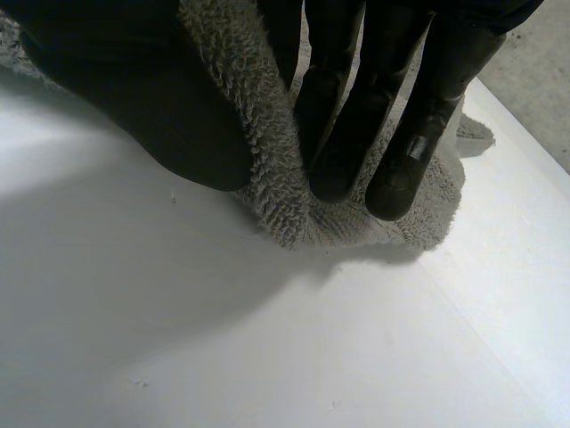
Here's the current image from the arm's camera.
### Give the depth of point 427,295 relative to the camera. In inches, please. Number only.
6.8

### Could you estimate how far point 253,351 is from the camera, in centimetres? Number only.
11.1

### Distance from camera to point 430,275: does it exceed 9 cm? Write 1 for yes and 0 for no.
1

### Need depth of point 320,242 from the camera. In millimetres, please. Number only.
148

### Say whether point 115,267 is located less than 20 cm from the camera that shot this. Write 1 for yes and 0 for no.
1

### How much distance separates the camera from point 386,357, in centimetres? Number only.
13.8

